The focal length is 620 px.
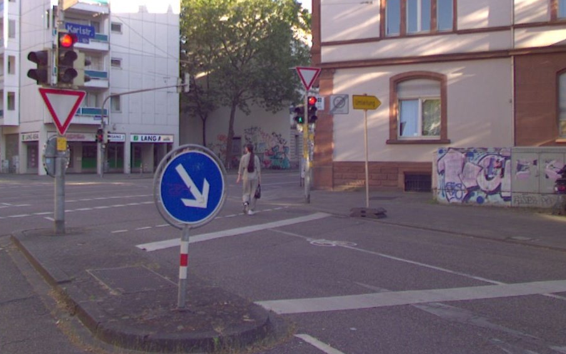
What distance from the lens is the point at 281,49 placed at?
5485 centimetres

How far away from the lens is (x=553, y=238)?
11927 mm

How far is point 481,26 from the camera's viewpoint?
72.3 ft

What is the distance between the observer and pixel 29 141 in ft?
151

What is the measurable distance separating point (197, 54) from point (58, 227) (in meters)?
47.1

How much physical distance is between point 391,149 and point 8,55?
116 feet

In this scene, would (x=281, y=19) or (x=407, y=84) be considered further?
(x=281, y=19)

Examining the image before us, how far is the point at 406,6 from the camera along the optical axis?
76.7 feet

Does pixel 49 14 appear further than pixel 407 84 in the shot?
Yes

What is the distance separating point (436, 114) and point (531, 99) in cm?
338

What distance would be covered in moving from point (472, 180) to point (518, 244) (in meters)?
6.57

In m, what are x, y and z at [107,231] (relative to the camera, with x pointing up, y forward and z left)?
(-0.98, 11.49, 3.27)

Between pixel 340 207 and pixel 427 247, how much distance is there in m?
7.93

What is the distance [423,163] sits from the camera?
22955 mm

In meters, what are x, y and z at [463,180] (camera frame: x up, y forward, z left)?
(-0.07, 18.14, -5.11)

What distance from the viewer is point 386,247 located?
10.5m

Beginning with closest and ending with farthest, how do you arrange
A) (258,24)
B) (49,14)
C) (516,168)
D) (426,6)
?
(516,168), (426,6), (49,14), (258,24)

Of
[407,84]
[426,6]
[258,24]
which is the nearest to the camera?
[407,84]

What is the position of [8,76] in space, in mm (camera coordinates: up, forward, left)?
(8001, 49482, 22495)

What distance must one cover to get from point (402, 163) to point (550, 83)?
5516mm

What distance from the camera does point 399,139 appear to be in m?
23.6

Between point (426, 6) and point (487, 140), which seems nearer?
point (487, 140)

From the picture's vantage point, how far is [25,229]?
1149 centimetres
